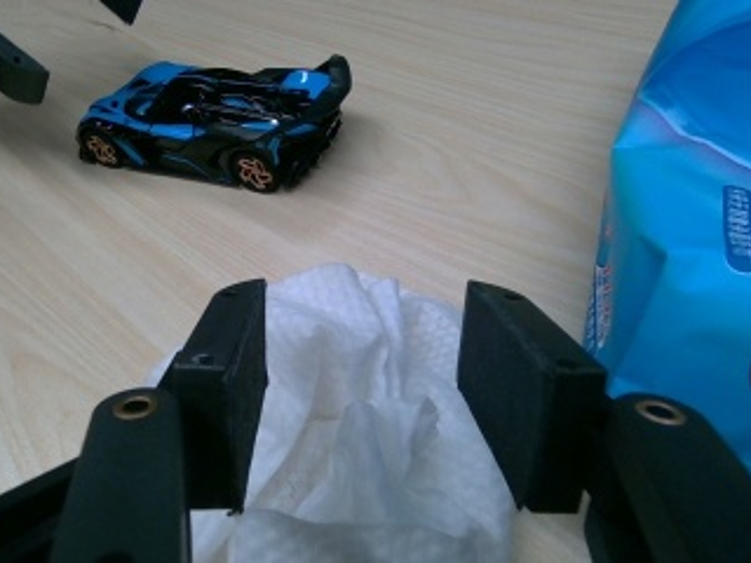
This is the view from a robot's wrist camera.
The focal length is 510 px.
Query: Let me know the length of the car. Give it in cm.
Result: About 13.4 centimetres.
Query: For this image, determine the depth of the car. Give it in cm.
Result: About 22.6 centimetres.
